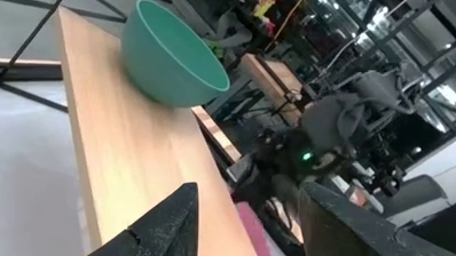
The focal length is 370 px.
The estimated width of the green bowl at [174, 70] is 129 millimetres.
